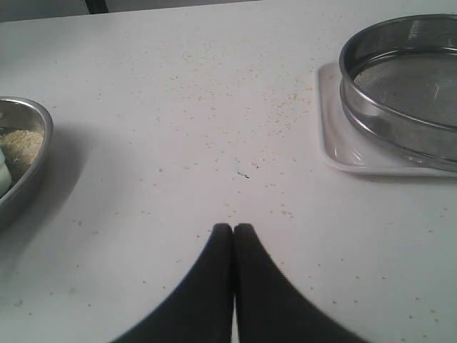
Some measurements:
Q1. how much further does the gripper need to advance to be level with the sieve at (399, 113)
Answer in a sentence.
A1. I'd say 174 mm.

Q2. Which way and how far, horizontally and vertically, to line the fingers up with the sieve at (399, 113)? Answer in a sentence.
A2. Adjust 135 mm to the right and 4 mm up.

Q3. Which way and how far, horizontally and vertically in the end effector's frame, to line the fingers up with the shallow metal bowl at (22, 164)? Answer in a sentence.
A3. The alignment correction needed for the shallow metal bowl at (22, 164) in the end effector's frame is 210 mm to the left and 63 mm down.

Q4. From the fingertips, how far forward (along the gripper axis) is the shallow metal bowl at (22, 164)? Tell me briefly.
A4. 234 mm ahead.

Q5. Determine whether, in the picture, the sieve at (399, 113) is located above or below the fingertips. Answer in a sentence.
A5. The sieve at (399, 113) appears above the fingertips in the picture.

